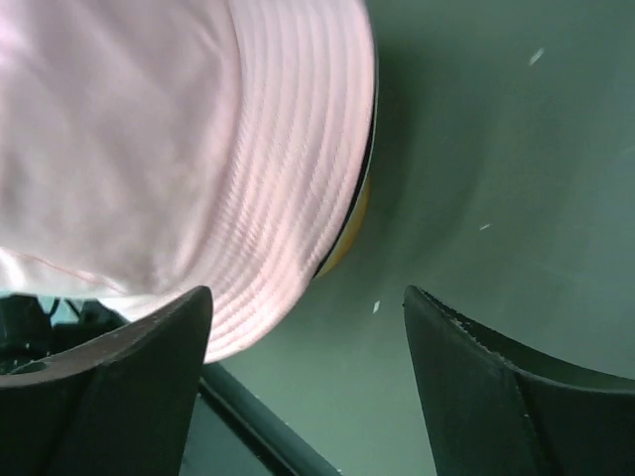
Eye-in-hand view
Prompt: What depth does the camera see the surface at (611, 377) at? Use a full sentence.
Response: The depth of the surface at (611, 377) is 7 centimetres.

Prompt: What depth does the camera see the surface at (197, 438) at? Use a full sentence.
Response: The depth of the surface at (197, 438) is 37 centimetres.

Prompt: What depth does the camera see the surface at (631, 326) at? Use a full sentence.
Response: The depth of the surface at (631, 326) is 19 centimetres.

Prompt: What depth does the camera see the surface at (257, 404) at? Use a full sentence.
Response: The depth of the surface at (257, 404) is 33 centimetres.

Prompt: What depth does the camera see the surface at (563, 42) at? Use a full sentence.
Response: The depth of the surface at (563, 42) is 22 centimetres.

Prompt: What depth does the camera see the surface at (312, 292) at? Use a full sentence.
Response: The depth of the surface at (312, 292) is 31 centimetres.

